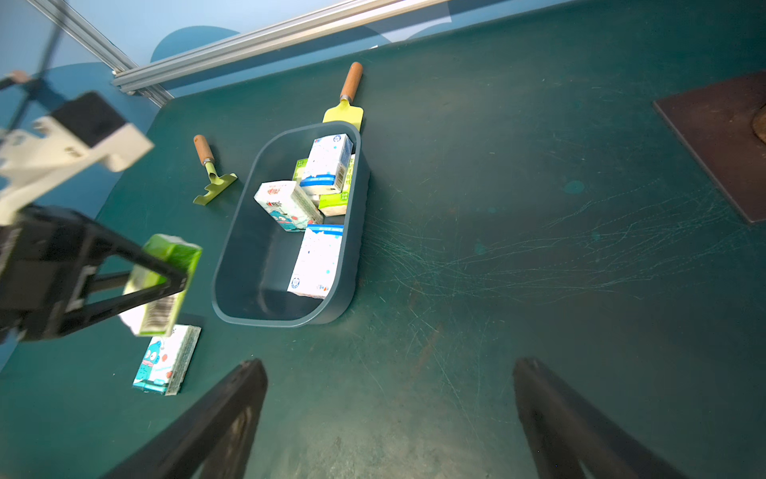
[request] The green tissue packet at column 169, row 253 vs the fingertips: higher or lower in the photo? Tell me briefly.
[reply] The green tissue packet at column 169, row 253 is higher in the photo.
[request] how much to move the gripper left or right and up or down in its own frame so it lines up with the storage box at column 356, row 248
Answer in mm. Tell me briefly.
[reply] Move 33 millimeters left and 78 millimeters down.
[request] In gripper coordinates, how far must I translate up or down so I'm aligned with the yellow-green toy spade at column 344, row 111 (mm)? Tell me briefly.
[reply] It's 47 millimeters up.
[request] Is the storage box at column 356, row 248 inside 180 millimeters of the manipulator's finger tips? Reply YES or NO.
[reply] NO
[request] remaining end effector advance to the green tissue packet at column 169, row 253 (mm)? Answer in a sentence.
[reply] The approach-axis offset between the TCP and the green tissue packet at column 169, row 253 is 126 millimeters.
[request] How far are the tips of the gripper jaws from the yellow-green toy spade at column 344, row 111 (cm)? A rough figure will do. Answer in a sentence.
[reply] Measured at the fingertips, my distance to the yellow-green toy spade at column 344, row 111 is 43 centimeters.
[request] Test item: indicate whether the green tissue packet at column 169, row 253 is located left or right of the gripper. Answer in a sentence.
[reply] To grasp the green tissue packet at column 169, row 253, the jaws have to slide left.
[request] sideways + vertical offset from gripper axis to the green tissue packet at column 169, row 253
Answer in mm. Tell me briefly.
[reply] You'd move 178 millimeters left and 30 millimeters down.
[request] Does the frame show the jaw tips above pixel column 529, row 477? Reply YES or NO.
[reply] YES.
